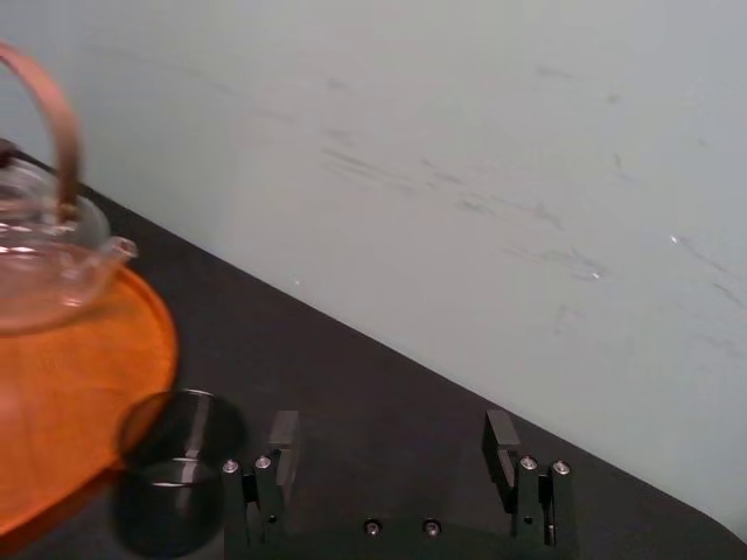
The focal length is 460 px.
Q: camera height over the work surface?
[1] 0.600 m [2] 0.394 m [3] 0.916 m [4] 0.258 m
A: 4
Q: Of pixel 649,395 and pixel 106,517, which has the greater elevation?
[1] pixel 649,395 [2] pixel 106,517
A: 1
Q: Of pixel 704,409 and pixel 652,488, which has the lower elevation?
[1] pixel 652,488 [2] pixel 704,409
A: 1
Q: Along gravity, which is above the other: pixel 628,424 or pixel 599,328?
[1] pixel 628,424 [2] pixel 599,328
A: 2
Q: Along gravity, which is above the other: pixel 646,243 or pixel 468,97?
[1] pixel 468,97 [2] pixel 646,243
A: 1
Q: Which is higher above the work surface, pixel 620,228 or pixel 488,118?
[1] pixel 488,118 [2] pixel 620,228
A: 1
